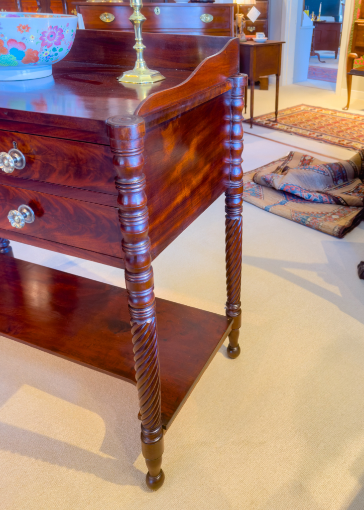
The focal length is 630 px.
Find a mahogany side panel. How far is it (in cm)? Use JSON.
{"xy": [186, 169], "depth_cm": 154.4}
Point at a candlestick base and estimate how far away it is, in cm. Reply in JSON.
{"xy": [141, 76], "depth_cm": 160.1}
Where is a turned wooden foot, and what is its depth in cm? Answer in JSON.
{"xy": [154, 463], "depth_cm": 159.2}
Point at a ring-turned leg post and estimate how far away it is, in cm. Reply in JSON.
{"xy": [140, 283], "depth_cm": 136.6}
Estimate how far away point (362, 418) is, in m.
1.793
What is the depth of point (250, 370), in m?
1.989
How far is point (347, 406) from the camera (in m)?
1.834
